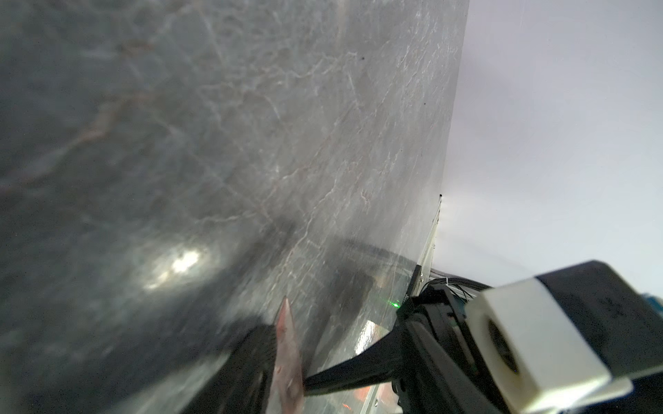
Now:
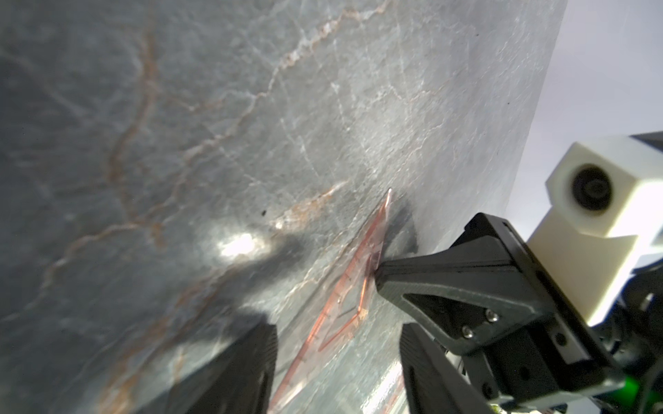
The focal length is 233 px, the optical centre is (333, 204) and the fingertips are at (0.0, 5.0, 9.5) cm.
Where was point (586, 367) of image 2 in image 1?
out of view
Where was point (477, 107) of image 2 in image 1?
[385, 133]
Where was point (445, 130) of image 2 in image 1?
[342, 188]
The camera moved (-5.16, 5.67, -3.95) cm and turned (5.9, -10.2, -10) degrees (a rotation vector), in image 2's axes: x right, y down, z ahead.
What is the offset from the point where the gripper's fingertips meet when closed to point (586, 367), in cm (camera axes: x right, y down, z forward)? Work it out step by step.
Match in image 1: out of view, so can't triangulate
Depth by eye: about 10.0 cm
Right of the camera: about 10.9 cm
Down from the camera: about 6.6 cm
Offset = (right, down, depth) - fingertips = (10.9, 6.6, 10.0) - (0.0, 5.0, 9.5) = (10.9, 1.6, 0.5) cm
Would the fingertips close on that exact spot? no
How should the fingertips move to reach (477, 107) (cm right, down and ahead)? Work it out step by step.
Match in image 1: (385, 133)
Lens distortion: small
With the camera's turn undone = (385, 133) rotated by (-5.9, 10.2, 10) degrees = (439, 169)
Parallax in y = 169 - 107 = 62 px
Pixels from centre = 169 - 204 = -35 px
Depth = (focal length * move down - pixels from centre * move ahead) / parallax = (233 * 5.67 - (-35) * (-3.95)) / 62 = (1321.11 - 138.25) / 62 = 1182.86 / 62 = 19.1 cm
Right of the camera: about 11.9 cm
Down from the camera: about -7.4 cm
Offset = (right, down, depth) - fingertips = (11.9, -7.4, 19.1) - (0.0, 5.0, 9.5) = (11.9, -12.4, 9.6) cm
Would the fingertips close on that exact spot? no
